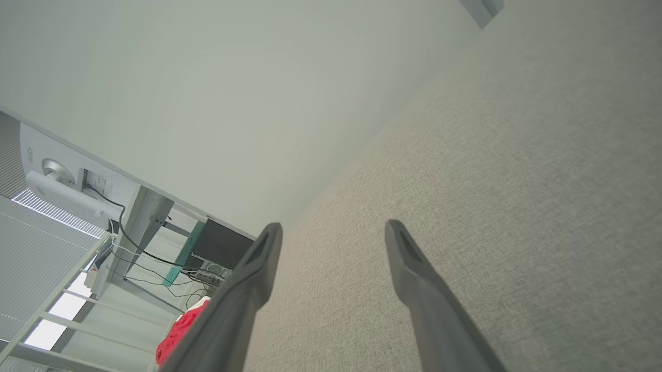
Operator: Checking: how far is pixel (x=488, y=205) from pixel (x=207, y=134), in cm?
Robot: The distance is about 76.0 centimetres.
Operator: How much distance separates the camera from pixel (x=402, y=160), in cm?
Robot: 29.7 centimetres or so.
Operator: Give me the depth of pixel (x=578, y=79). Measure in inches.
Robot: It's about 6.6 inches away.
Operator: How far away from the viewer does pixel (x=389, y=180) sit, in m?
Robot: It's 0.297 metres away.
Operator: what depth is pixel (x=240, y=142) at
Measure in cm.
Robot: It's 75.0 centimetres away.
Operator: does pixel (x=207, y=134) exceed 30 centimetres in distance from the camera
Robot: Yes
